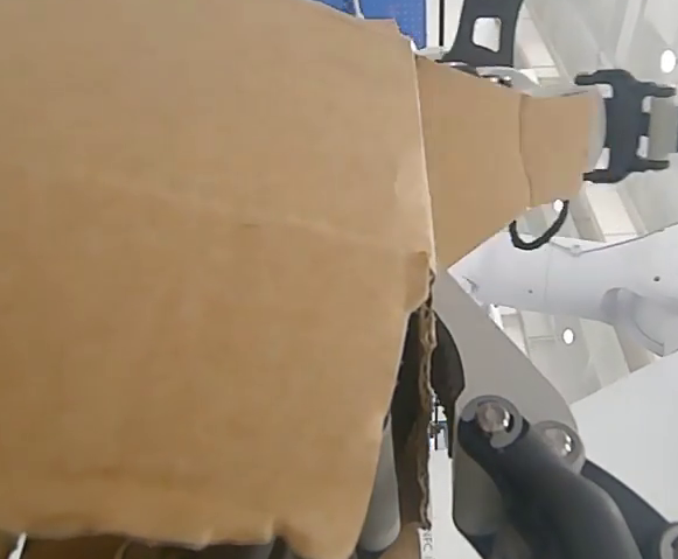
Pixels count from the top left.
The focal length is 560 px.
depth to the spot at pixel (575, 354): 189in.
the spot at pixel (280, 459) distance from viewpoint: 2in.
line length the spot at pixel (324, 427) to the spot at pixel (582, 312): 22in.
